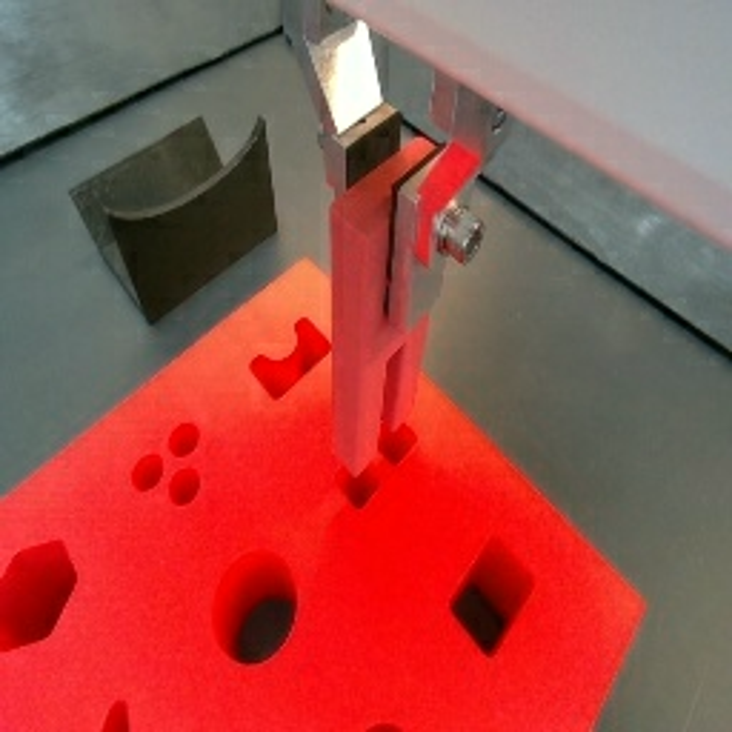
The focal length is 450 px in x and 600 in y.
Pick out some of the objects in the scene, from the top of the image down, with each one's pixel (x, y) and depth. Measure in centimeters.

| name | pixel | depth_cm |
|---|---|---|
| dark gray curved block | [167, 218] | 29.7 |
| red board with holes | [201, 556] | 19.6 |

